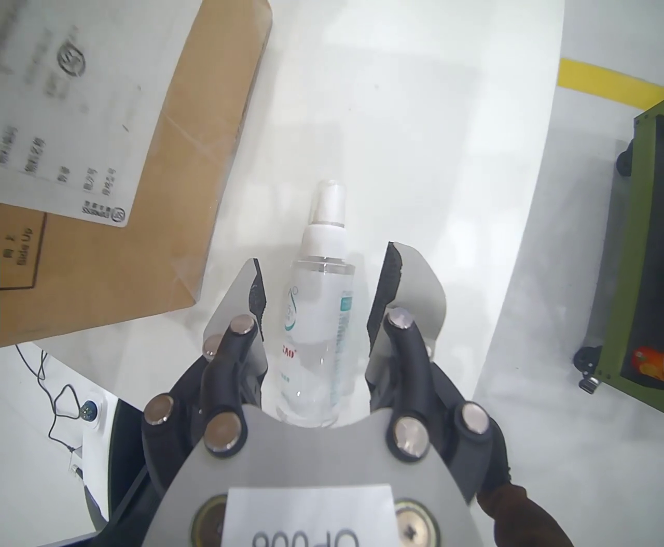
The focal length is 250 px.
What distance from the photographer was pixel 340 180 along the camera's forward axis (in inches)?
6.76

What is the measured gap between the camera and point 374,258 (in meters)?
0.167

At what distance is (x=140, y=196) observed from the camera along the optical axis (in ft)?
0.419

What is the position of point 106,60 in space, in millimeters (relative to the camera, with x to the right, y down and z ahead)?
(-88, -83, 92)

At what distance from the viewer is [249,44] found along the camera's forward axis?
6.51 inches

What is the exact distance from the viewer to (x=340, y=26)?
0.172 meters

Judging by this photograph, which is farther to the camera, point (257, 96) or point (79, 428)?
point (79, 428)

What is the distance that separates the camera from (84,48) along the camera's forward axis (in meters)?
0.083

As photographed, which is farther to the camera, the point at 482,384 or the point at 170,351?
the point at 482,384

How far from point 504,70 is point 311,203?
6.08 inches

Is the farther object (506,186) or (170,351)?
(170,351)

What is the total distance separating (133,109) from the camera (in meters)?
0.110

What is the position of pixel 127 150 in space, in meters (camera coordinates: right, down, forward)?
(-0.092, -0.053, 0.114)

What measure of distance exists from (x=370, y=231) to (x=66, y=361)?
314 millimetres

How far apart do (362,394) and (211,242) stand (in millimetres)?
157

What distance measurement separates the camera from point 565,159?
0.660 meters

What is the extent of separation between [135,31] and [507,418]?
3.313ft
